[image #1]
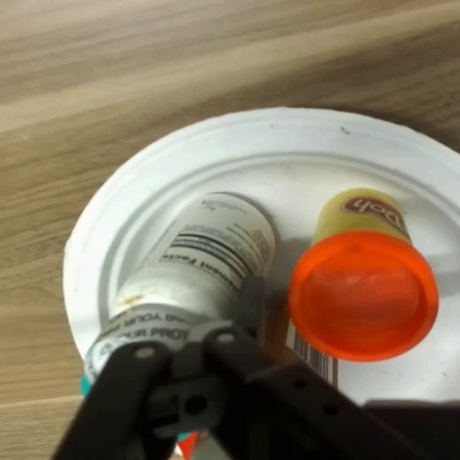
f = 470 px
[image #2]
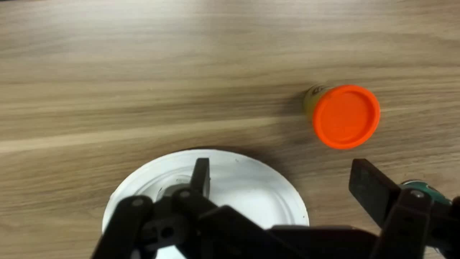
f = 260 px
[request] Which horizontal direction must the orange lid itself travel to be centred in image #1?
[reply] left
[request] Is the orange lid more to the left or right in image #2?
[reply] right
